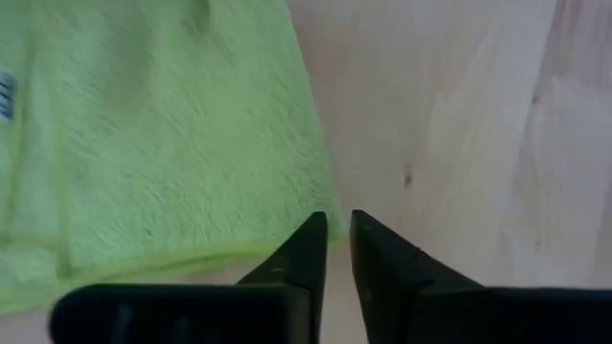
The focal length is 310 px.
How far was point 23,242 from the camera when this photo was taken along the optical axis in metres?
0.130

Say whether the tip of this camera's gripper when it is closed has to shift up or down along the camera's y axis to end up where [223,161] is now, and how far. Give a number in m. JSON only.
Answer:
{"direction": "up", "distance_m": 0.026}

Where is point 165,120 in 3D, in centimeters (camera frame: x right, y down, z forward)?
(-6.4, -2.5, 13.9)

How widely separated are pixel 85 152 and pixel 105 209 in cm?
2.7

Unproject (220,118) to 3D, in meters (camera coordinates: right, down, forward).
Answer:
(-0.040, -0.026, 0.141)

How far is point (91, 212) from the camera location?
134 mm

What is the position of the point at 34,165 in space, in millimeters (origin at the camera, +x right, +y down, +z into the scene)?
(-119, -4, 134)

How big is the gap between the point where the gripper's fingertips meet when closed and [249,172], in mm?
52

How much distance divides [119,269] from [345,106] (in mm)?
123

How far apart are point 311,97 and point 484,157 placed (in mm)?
87

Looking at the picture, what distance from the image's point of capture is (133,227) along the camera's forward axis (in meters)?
0.134

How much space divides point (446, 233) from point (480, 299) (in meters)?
0.112

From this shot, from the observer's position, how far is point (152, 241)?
0.134 meters

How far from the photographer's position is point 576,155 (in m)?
0.149

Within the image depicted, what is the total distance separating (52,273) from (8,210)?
3.3 cm

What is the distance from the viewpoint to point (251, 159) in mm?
140

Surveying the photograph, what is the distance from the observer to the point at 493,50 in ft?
0.495

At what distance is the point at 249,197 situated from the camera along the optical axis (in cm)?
13.8

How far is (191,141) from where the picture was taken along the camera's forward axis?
0.139m

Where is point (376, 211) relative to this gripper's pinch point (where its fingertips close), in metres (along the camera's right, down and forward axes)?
(0.021, -0.003, 0.032)

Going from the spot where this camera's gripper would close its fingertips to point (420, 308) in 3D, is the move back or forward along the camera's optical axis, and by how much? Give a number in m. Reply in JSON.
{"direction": "back", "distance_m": 0.055}

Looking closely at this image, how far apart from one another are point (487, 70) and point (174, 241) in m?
0.167
